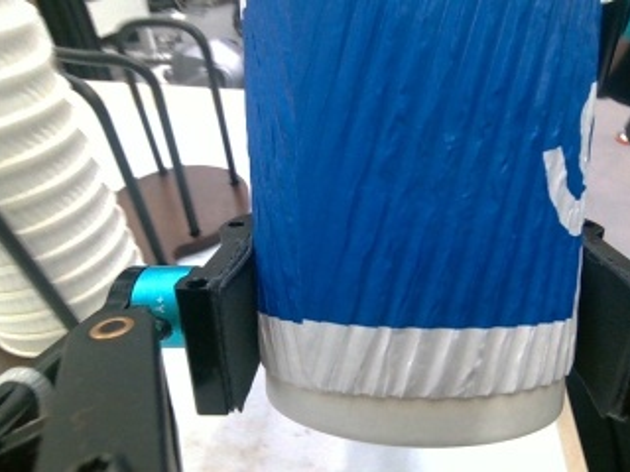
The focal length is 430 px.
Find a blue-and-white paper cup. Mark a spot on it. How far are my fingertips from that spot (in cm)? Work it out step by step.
Where the fingertips would meet: pixel (407, 259), depth ≈ 11.2 cm
Blue-and-white paper cup: pixel (422, 99), depth ≈ 6.3 cm
Forward = object depth - fingertip depth = 6.3 - 11.2 = -4.9 cm
Right of the fingertips ≈ -0.3 cm
Down from the fingertips ≈ -2.6 cm
Total distance = √(forward² + right² + down²) = √((-4.9)² + (-0.3)² + (-2.6)²) = 5.6 cm
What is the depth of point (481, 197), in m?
0.066
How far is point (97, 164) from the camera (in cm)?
20.4
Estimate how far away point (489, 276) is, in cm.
6.9
